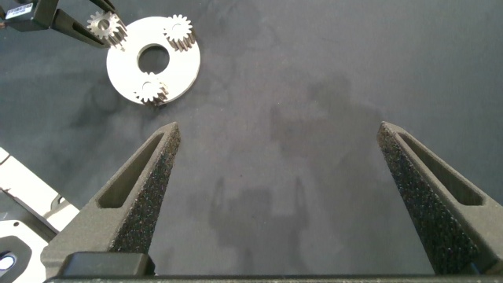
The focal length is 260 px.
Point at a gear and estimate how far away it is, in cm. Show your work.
Pixel: (178, 31)
Endpoints: (173, 16), (184, 49)
Apparent size = √((184 - 173)² + (49 - 16)²) = 35 px
Physical size ≈ 4.9 cm
Depth = focal length × physical size / apparent size = 260 × 4.9 / 35 = 36.4 cm
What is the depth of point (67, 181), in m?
0.358
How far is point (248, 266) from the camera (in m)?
0.338
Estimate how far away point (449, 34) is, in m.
0.387
